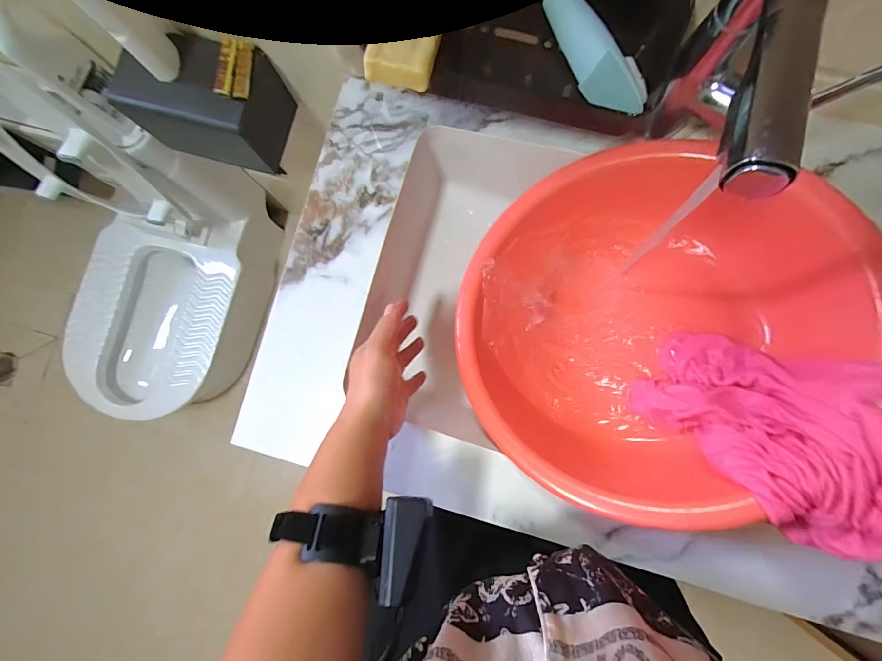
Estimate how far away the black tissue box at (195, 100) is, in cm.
57.5
